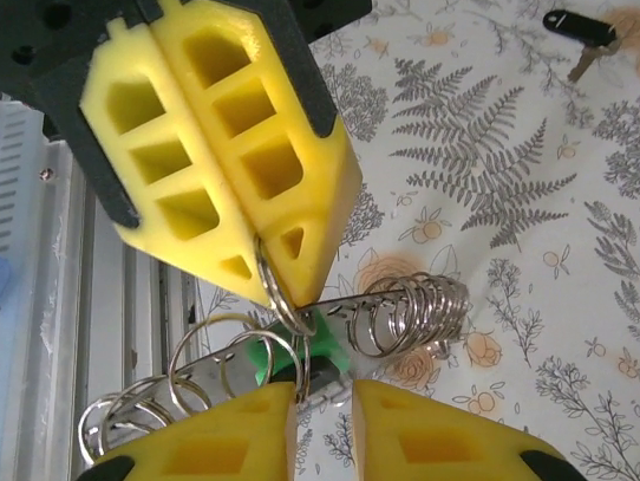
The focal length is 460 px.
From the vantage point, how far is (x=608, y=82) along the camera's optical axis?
11.72 inches

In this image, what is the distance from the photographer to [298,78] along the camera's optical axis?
0.09 metres

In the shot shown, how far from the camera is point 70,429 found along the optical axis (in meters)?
0.26

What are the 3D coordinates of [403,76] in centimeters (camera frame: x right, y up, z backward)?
(5.9, 11.6, -32.3)

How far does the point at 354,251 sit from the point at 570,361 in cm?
12.7

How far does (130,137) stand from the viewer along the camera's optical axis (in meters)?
0.09

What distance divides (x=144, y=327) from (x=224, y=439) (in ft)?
0.74

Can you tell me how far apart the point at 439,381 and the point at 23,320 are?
0.827 feet

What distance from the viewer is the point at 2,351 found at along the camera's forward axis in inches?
11.00

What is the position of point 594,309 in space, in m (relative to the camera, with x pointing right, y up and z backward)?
(0.145, -0.036, -0.243)

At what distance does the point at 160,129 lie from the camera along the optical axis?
0.09 m

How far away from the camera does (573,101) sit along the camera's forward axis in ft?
0.97

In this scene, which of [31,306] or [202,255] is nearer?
[202,255]

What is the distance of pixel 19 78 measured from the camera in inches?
4.19

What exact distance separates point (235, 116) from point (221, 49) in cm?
1.3

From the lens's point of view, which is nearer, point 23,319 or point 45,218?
point 23,319

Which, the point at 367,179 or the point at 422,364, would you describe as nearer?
the point at 422,364
